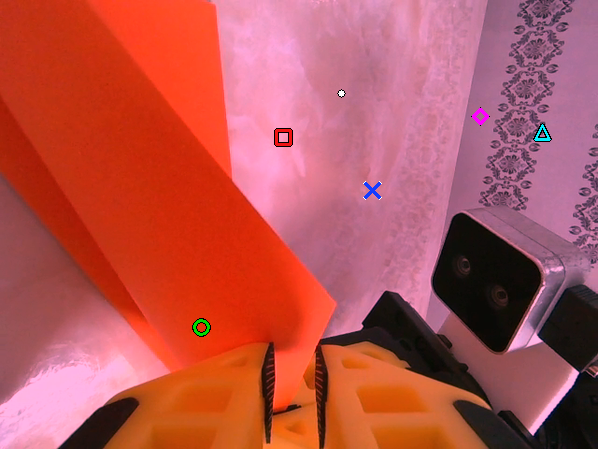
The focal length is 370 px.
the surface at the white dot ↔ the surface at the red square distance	5.6 cm
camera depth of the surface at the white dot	18.4 cm
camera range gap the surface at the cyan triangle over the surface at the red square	42.0 cm
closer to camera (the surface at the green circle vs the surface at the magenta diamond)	The surface at the green circle
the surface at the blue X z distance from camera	25.3 cm
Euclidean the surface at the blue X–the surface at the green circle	18.9 cm
